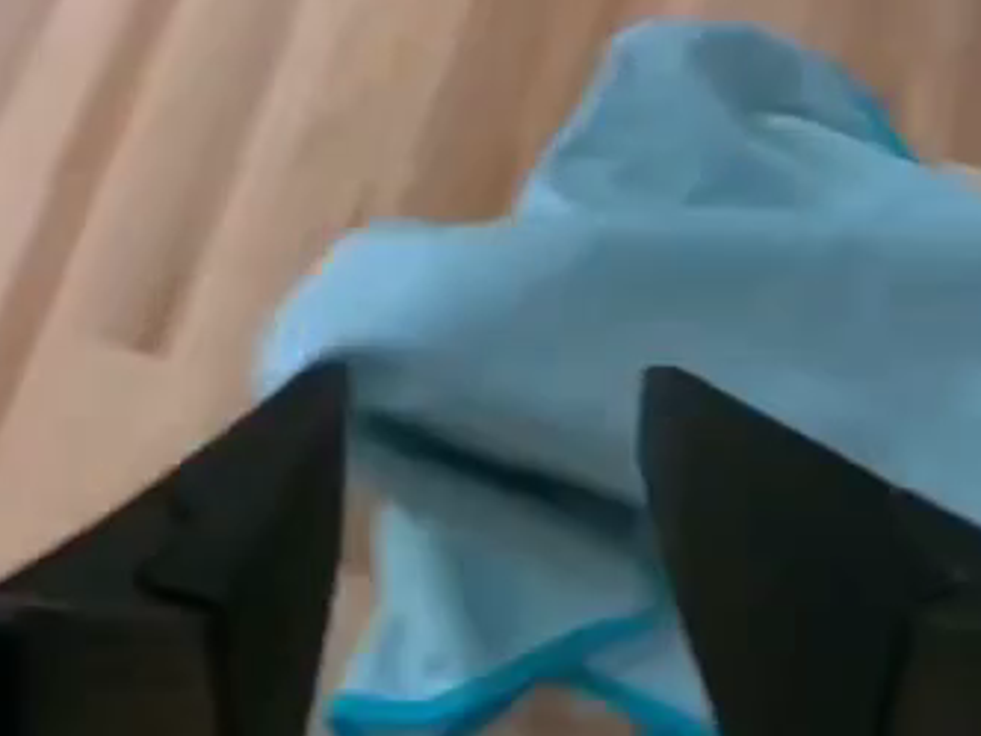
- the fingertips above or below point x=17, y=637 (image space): Above
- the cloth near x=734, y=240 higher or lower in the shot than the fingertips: Higher
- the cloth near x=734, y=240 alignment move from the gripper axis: Right: 7.4 cm; down: 3.2 cm
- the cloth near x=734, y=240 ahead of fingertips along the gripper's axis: 14.9 cm
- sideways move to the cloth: Right: 7.4 cm
